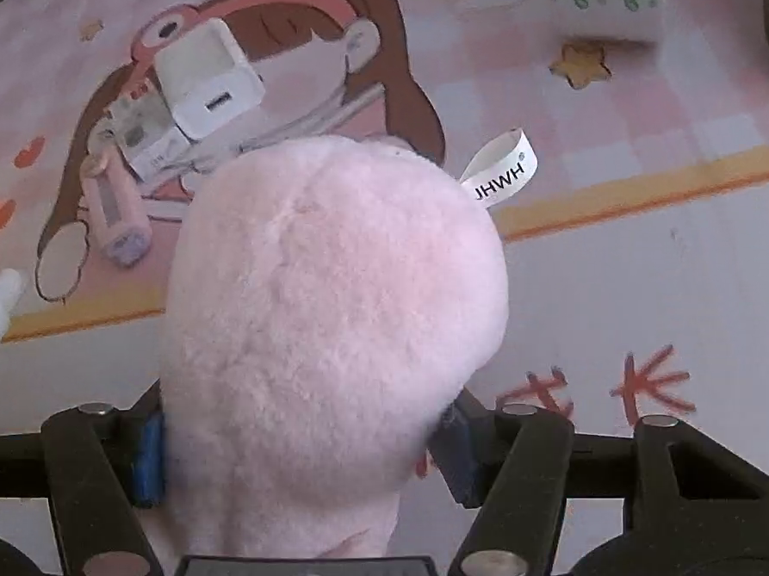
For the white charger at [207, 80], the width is 43 millimeters.
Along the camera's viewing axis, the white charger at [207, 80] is 292 millimeters out.
